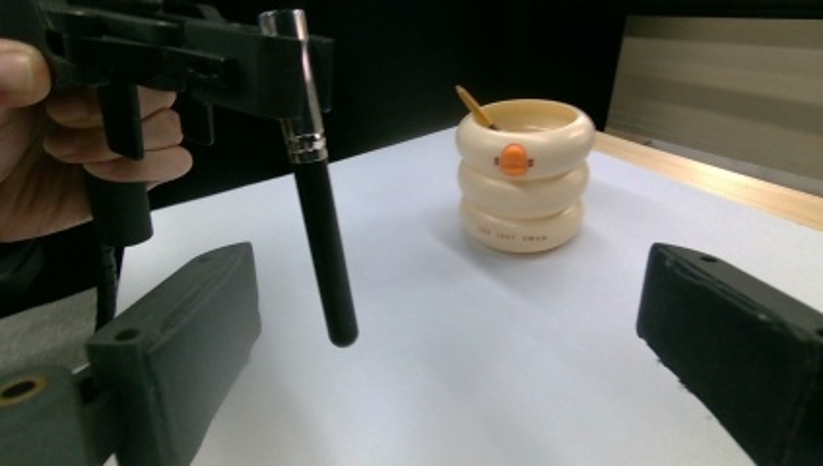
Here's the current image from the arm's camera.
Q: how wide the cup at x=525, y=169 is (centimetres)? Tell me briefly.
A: The true width of the cup at x=525, y=169 is 9.5 centimetres.
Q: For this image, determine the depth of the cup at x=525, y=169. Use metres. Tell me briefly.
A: Along the camera's viewing axis, the cup at x=525, y=169 is 0.285 metres out.
